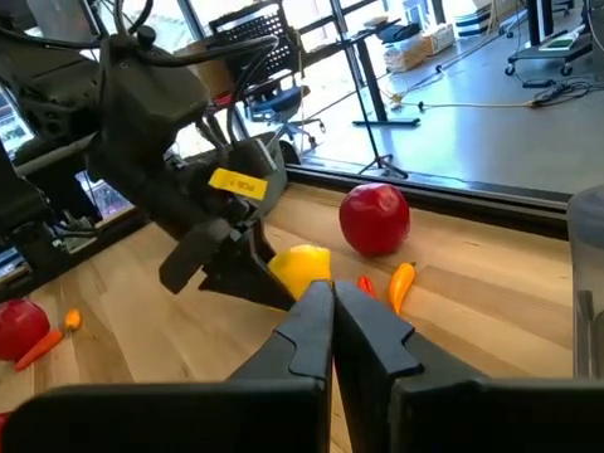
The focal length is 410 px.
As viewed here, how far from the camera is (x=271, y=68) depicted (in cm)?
248.9

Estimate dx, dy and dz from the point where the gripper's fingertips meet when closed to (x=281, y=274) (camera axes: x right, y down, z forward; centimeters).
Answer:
(-2.7, 2.1, 22.6)

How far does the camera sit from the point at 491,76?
3.583 m

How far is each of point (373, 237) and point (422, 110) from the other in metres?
3.423

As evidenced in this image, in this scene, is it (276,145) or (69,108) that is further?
(276,145)

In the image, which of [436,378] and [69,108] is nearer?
[436,378]

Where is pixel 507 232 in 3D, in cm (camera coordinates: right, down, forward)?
(17.7, 0.5, 35.0)

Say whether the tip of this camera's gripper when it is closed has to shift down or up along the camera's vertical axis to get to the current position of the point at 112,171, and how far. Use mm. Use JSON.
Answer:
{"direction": "up", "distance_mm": 62}

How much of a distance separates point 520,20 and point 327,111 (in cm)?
249.7

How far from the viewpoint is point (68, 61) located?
339 mm

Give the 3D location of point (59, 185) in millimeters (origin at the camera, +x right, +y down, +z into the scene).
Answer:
(-564, -95, 937)

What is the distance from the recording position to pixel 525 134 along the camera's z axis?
2.483 meters

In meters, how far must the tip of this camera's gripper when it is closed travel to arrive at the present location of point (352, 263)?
0.287

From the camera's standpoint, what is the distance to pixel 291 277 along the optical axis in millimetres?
330

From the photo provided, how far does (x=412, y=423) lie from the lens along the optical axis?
0.172ft

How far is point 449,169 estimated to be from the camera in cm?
244.5

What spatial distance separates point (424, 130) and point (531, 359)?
3099mm

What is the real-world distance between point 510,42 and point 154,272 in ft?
15.957

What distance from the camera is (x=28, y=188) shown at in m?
0.597

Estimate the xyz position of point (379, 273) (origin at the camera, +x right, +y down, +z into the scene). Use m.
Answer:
(0.069, 0.042, 0.365)

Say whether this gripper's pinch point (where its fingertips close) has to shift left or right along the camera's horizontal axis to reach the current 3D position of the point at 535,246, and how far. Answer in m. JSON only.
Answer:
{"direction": "right", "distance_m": 0.176}

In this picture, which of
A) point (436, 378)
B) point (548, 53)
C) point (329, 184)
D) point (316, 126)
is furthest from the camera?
point (316, 126)

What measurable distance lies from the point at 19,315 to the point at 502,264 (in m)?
0.505

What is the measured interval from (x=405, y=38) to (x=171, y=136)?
474.2 cm

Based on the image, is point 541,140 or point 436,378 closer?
point 436,378

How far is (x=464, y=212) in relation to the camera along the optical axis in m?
0.398

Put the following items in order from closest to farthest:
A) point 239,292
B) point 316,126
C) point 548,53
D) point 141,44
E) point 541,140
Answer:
point 141,44
point 239,292
point 541,140
point 548,53
point 316,126
